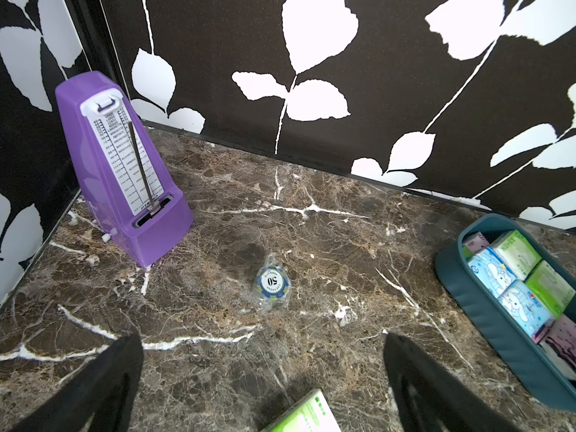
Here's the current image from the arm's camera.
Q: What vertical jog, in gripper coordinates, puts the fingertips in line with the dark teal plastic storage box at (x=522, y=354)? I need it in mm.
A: 206 millimeters down
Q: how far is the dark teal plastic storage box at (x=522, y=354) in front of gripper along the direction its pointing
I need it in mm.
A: 134 millimeters
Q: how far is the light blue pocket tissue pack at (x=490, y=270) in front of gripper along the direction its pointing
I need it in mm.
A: 212 millimeters
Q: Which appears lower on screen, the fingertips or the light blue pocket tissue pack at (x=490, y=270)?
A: the fingertips
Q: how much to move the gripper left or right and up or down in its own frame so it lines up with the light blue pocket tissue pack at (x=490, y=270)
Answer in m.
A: 0.323 meters right / 0.144 meters down
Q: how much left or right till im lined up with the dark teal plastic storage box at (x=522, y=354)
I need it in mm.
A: 325 millimeters right
